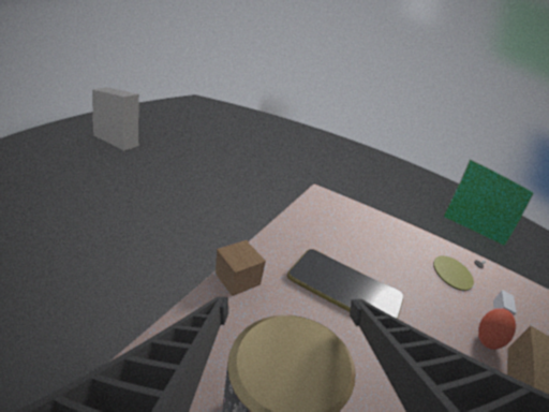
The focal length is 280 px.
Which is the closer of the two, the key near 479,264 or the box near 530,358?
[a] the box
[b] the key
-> [a] the box
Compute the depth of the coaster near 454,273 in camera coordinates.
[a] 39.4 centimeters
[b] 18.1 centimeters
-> [a] 39.4 centimeters
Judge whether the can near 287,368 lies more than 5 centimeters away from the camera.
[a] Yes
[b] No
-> [a] Yes
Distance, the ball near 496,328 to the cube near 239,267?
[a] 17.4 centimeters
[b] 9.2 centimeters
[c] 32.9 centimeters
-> [c] 32.9 centimeters
